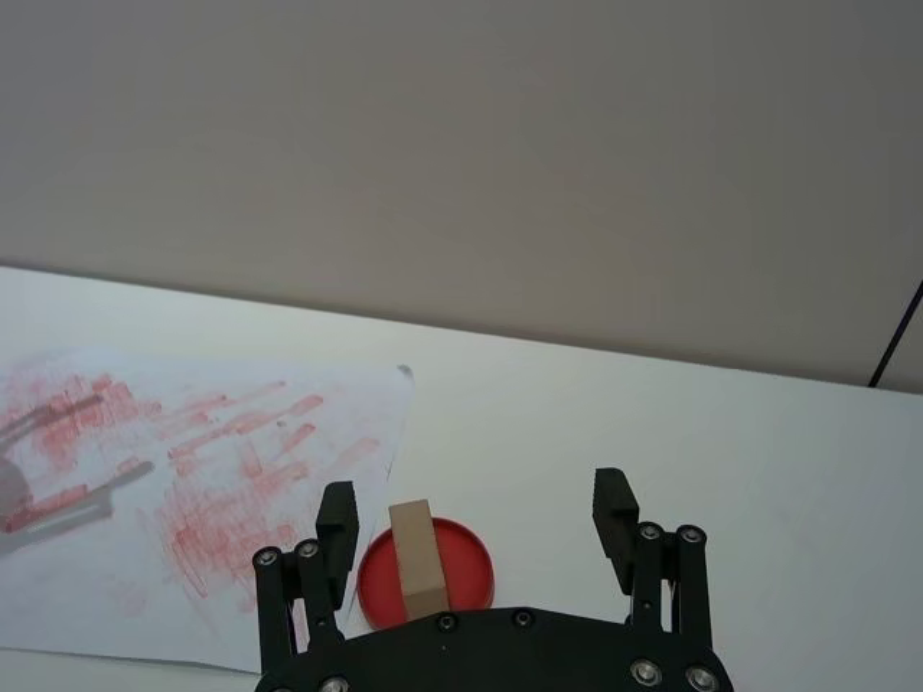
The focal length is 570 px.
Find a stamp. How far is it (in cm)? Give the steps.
Pixel: (414, 554)
Endpoints: (397, 563), (439, 556)
Size in pixels = sqrt((439 - 397)^2 + (563 - 556)^2) = 43 px
True size: about 1.7 cm
Depth = focal length * true size / size in pixels = 570 * 1.7 / 43 = 22.5 cm
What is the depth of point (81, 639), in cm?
26.2
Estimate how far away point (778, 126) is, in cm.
29.2
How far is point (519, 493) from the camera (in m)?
0.317
